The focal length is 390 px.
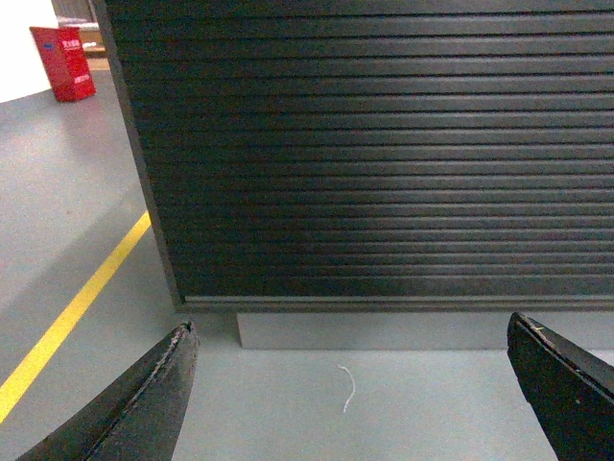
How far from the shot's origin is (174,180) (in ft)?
1.929

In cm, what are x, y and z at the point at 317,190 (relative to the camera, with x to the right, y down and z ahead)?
(0.1, -7.3, 58.7)

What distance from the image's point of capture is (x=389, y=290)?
686 millimetres

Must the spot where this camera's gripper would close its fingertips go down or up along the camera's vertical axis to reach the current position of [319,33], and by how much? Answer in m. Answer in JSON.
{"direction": "up", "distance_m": 0.282}

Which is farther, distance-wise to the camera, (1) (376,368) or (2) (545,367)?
(1) (376,368)

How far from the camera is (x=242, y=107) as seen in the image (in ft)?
1.733

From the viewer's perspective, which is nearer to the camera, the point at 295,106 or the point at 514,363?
the point at 514,363

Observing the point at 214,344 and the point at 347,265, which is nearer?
the point at 347,265

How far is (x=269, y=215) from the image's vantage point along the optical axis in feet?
2.002

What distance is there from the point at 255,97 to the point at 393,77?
18.6cm

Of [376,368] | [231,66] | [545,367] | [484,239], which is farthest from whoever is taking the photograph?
[376,368]

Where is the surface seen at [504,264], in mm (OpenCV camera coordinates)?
(317, 44, 648)

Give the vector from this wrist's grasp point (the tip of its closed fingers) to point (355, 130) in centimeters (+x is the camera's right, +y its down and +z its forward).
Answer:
(4.6, -17.5, 44.2)

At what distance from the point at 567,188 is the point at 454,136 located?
202 mm

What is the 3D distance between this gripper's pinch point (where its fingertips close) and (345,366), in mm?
720

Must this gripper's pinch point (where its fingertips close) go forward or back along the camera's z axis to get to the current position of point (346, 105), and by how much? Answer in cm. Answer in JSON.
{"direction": "forward", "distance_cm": 42.4}

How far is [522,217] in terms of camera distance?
0.604 m

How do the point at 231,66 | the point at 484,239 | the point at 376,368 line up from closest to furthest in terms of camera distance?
the point at 231,66 < the point at 484,239 < the point at 376,368

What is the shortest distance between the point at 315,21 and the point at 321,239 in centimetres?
31.2

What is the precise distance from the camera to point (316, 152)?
1.827 feet

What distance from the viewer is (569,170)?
567 mm

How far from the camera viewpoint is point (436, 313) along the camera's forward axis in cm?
72.4

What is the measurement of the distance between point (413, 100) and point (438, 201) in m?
0.159

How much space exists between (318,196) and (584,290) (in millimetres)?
504

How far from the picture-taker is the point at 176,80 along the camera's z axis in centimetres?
51.7

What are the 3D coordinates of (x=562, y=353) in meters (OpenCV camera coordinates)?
(0.052, 0.024, 0.080)

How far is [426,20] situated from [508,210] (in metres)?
0.306
